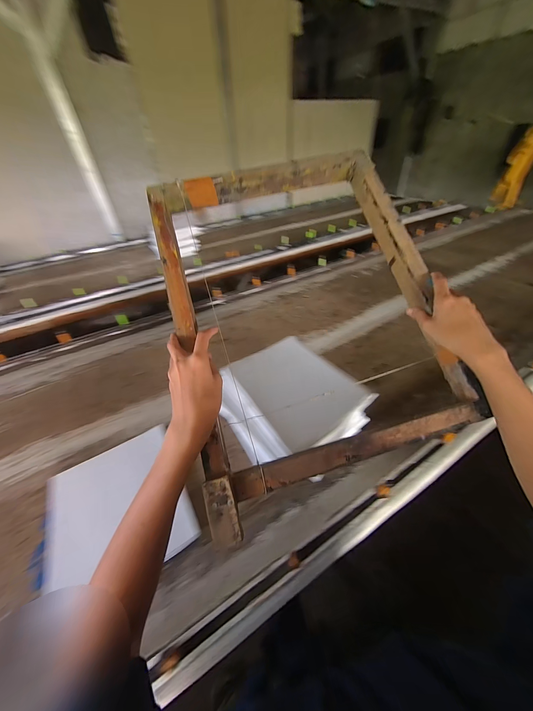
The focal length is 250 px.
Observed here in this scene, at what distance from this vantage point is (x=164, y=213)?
1.334 feet

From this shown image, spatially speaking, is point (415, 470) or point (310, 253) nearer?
point (415, 470)

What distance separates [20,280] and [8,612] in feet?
5.267

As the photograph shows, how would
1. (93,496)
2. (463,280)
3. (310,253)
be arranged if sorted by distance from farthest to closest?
1. (310,253)
2. (463,280)
3. (93,496)

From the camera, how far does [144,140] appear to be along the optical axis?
1924 mm

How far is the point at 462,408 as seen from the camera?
12.97 inches

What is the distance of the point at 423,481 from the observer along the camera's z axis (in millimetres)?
469

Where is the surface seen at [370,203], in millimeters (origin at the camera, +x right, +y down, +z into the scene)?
(186, -272, 443)

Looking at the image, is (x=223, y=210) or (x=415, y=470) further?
(x=223, y=210)

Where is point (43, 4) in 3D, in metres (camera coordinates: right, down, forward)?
(-1.194, -1.880, 1.321)

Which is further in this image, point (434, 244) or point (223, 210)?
point (223, 210)

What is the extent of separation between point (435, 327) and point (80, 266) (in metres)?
1.961

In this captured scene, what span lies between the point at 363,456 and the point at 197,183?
0.505 m

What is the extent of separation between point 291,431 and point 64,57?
2.484 metres

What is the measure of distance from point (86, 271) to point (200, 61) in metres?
1.687

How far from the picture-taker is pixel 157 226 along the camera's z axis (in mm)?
395

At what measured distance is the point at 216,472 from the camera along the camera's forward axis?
0.298 metres

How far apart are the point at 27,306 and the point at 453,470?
1.533 meters

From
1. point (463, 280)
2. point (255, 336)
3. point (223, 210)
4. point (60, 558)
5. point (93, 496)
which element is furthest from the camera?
point (223, 210)

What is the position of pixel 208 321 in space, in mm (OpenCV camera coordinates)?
(-226, -133, 956)

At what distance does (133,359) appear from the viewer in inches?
30.40

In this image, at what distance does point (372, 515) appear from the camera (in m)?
0.436

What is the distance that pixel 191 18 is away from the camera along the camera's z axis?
157.8 cm
